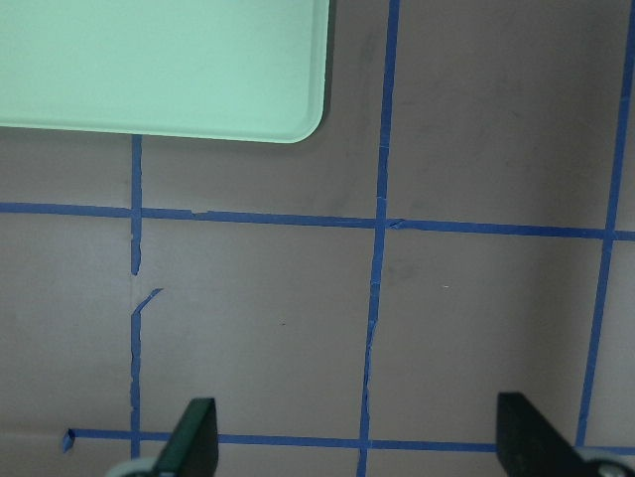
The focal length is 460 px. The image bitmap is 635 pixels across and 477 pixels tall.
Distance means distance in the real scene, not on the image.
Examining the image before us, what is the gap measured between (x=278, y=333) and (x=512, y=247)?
0.254 metres

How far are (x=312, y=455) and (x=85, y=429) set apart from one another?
0.782 ft

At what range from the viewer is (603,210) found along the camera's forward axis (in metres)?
0.466

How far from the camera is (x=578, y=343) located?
48.2 cm

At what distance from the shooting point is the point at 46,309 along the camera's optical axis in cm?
46.4

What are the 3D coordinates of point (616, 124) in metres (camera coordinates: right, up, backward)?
(0.296, 0.115, -0.456)

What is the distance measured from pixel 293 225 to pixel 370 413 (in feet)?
0.705

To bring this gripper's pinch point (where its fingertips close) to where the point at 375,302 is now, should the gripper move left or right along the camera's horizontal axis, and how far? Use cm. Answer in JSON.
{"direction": "right", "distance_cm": 4.6}

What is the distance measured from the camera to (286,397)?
18.92 inches

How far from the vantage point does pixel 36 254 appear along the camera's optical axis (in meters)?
0.458

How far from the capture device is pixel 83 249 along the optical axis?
459mm

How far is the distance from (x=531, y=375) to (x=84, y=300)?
0.468 meters

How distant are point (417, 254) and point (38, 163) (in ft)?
1.263

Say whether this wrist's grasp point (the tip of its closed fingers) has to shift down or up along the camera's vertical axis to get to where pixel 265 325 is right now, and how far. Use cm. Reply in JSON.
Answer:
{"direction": "down", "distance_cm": 2.9}

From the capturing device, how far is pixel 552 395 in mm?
487

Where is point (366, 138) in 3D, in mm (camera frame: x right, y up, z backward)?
(47, 100, -452)

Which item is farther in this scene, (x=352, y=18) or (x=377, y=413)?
(x=377, y=413)

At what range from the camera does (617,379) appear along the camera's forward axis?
487 millimetres

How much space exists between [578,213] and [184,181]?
397mm

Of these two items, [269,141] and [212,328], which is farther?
[212,328]

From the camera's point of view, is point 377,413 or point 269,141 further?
point 377,413

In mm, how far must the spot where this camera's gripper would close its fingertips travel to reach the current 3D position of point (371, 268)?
311

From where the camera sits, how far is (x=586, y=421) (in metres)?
0.491

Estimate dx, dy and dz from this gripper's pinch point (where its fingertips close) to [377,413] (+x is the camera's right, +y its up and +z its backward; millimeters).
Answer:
(50, -125, -324)

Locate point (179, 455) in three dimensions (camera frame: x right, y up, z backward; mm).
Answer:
(-34, -53, -113)
